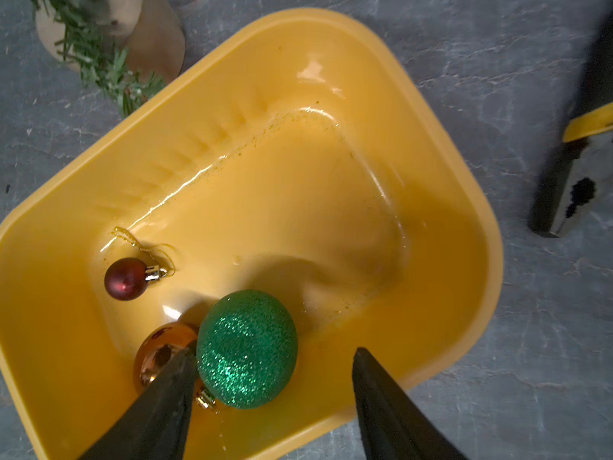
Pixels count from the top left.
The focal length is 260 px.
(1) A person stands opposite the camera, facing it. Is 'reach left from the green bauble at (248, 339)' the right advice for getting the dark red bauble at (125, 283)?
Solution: no
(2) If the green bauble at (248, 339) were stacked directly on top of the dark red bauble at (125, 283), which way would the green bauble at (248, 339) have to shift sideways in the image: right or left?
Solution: left
